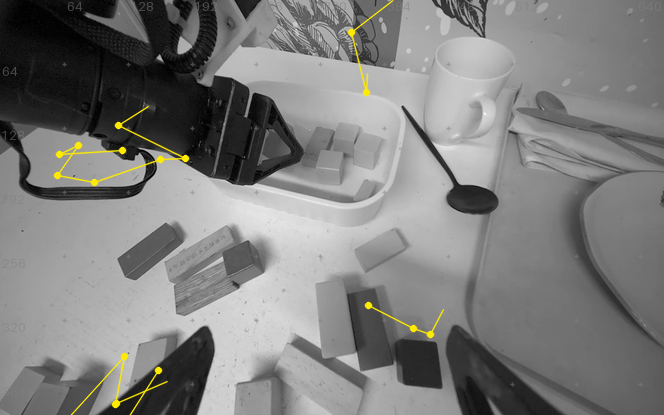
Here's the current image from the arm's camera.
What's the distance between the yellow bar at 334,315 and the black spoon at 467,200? About 18.8 centimeters
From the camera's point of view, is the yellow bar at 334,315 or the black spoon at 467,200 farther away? The black spoon
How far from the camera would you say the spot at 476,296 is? About 22.3 centimeters
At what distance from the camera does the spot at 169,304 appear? About 25.0 centimeters
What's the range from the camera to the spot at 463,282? About 23.8 centimeters
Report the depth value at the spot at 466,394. About 8.3 centimeters
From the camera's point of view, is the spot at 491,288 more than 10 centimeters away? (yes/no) Yes
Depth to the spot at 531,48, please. About 36.3 centimeters
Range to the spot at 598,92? About 36.8 centimeters
